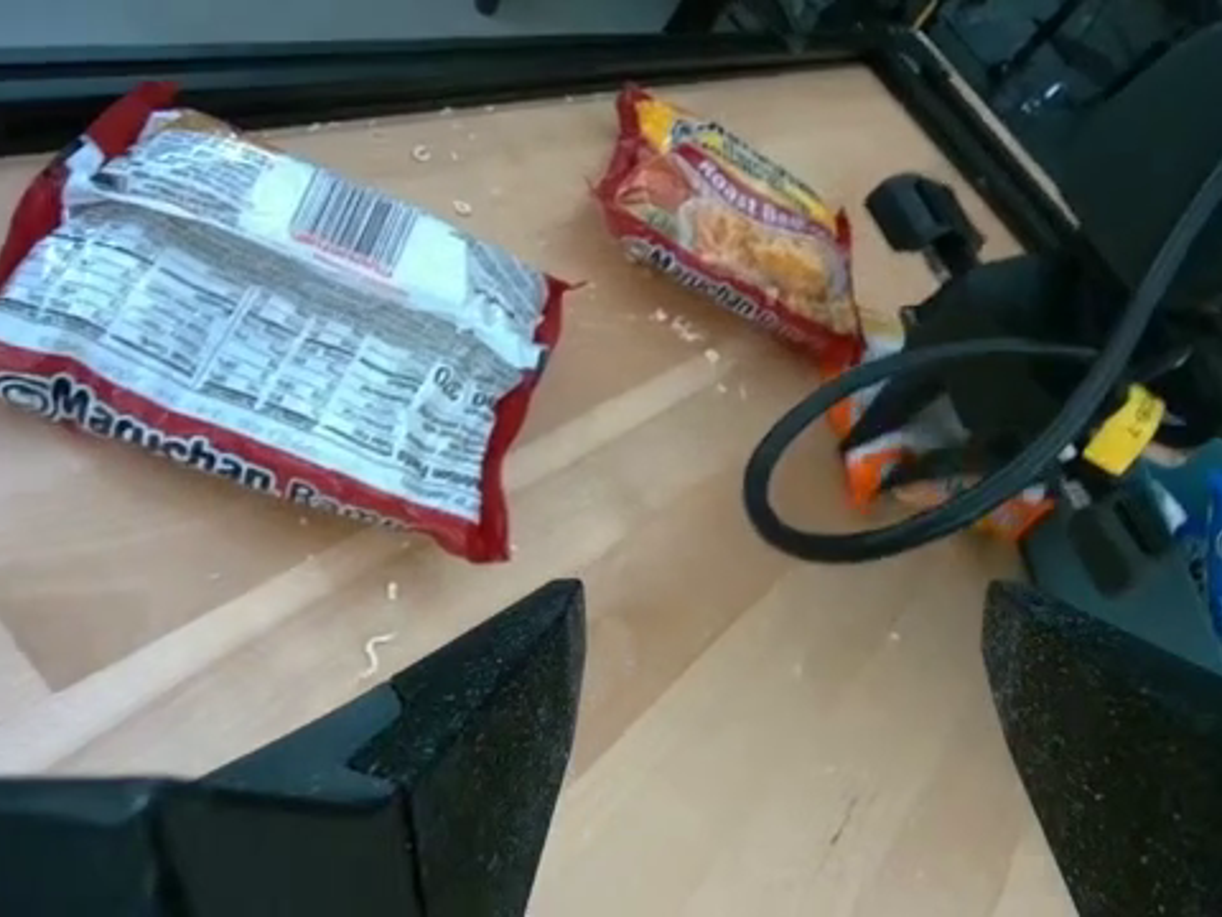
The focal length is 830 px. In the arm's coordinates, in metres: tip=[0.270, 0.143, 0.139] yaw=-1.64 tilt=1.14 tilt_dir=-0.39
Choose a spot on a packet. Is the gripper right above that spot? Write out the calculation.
Packet: pixel (248, 319)
Going straight down, the gripper lands at: (412, 859)
Offset right in the image ≈ -0.083 m
Offset up in the image ≈ 0.115 m
Image right, in the arm's axes = (cos(yaw), sin(yaw)) = (cos(-1.64), sin(-1.64)) = (-0.069, -0.998)
Image up, in the arm's axes = (-sin(yaw), cos(yaw)) = (0.998, -0.069)
Move = offset right × image right + offset up × image up = -0.083 × (-0.069, -0.998) + 0.115 × (0.998, -0.069) = (0.120, 0.075) m
Goal = tip + move = (0.270, 0.143) + (0.120, 0.075) = (0.390, 0.218) m
Distance to move = √(0.120² + 0.075²) = 0.142 m
Lined up (within 0.02 m)? 0.142 ≥ 0.02, so no
